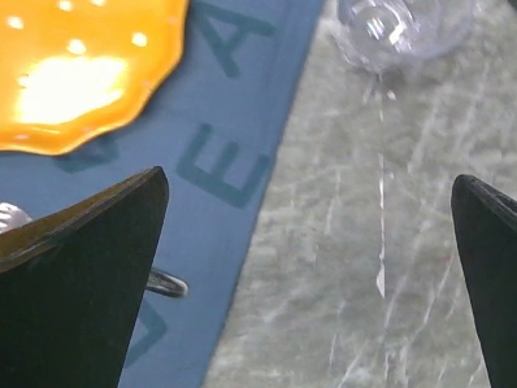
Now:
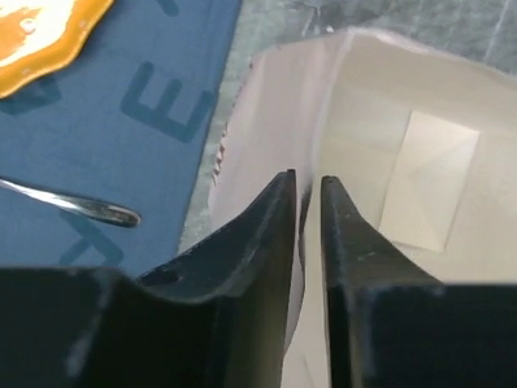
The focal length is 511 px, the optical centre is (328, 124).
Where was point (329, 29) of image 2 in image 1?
[390, 95]
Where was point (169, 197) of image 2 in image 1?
[219, 266]
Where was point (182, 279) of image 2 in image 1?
on the gripper
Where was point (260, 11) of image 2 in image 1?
[321, 75]
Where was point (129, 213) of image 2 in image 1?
[176, 281]
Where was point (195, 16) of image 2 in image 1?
[256, 79]
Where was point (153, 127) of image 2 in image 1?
[208, 191]
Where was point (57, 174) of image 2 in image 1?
hidden
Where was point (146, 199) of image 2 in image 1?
[195, 267]
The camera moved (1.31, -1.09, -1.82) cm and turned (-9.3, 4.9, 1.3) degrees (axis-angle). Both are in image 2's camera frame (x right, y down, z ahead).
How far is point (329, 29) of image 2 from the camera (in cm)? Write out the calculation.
Match in image 1: (390, 95)
Lens distortion: small
Corrected for the turn = (390, 95) rotated by (9.3, -4.9, -1.3) degrees = (345, 10)
Parallax in y = 10 - 29 = -19 px
Pixels from centre = 10 - 124 = -114 px
Depth = (focal length · move down - pixels from centre · move ahead) / parallax = (511 · (-1.09) - (-114) · (-1.82)) / (-19) = (-556.99 - 207.48) / (-19) = -764.47 / (-19) = 40.2 cm
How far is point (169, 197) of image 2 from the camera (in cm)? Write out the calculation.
Match in image 1: (219, 266)
Lens distortion: small
Corrected for the turn = (219, 266) rotated by (9.3, -4.9, -1.3) degrees = (179, 185)
Parallax in y = 185 - 197 = -12 px
Pixels from centre = 185 - 124 = 61 px
Depth = (focal length · move down - pixels from centre · move ahead) / parallax = (511 · (-1.09) - 61 · (-1.82)) / (-12) = (-556.99 - (-111.02)) / (-12) = -445.97 / (-12) = 37.2 cm
